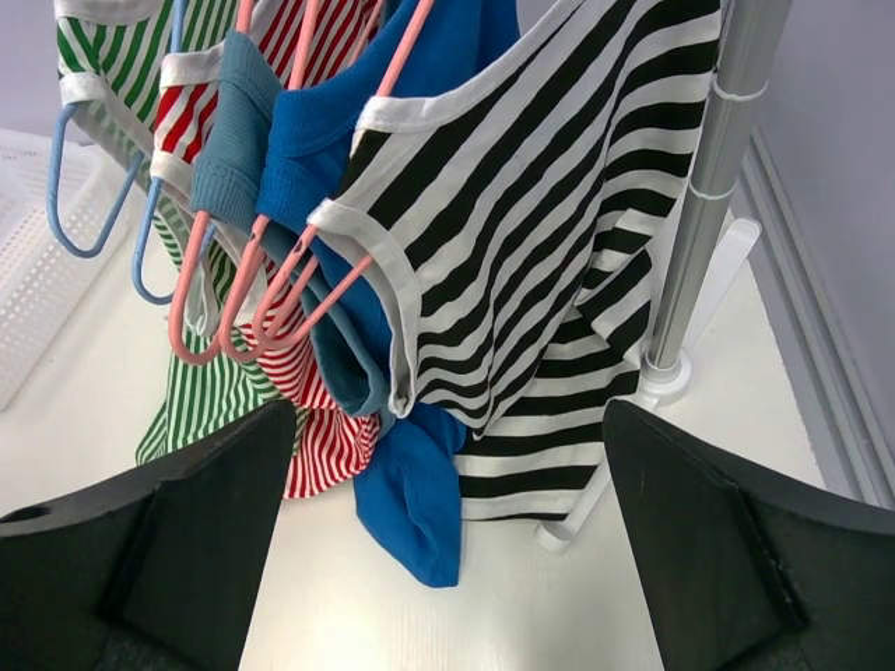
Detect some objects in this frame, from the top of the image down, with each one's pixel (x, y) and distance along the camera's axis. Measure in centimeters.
1. blue shirt: [227, 176]; 20.1 cm
2. black white striped shirt: [516, 203]; 31.8 cm
3. metal garment rack: [699, 274]; 34.5 cm
4. white plastic basket: [41, 283]; 59.8 cm
5. red white striped shirt: [333, 446]; 48.1 cm
6. black white striped shirt: [536, 460]; 47.4 cm
7. blue shirt: [409, 494]; 46.6 cm

